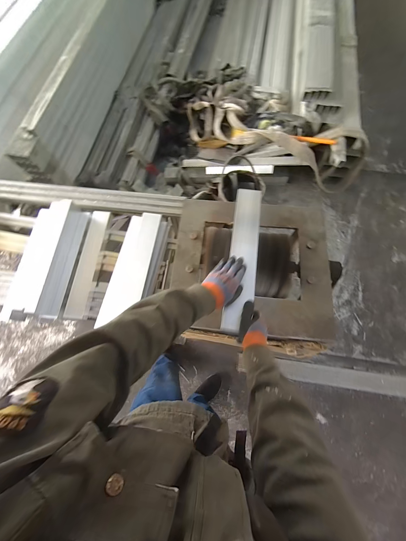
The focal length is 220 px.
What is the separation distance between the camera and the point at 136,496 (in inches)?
8.54

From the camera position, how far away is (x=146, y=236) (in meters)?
0.928

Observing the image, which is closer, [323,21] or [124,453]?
[124,453]

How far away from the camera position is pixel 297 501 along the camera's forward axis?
30.5 centimetres

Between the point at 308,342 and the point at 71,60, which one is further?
the point at 71,60

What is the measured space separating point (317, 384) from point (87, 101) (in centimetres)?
257.2

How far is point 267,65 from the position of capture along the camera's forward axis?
1.996 meters

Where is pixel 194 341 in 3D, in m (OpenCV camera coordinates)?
(-0.056, 0.489, 1.505)

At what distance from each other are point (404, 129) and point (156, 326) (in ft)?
8.583

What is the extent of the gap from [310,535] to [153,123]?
226.9 cm

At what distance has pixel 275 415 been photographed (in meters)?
0.399

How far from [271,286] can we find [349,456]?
4.157ft

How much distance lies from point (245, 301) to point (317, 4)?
2.541 metres

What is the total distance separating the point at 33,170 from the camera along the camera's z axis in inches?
54.40

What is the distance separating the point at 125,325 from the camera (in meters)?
0.362

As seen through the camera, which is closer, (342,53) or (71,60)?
(71,60)

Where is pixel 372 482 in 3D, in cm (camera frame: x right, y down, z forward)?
(92.5, 115.6, 119.4)

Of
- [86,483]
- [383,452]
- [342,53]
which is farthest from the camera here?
[342,53]

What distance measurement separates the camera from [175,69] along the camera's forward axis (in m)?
2.061

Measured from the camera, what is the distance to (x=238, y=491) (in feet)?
0.858

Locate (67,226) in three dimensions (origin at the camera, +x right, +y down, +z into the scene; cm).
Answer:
(-60.4, -19.5, 97.8)

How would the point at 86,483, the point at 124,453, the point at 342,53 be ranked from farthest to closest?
the point at 342,53, the point at 124,453, the point at 86,483

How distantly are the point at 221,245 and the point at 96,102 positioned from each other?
1864 millimetres
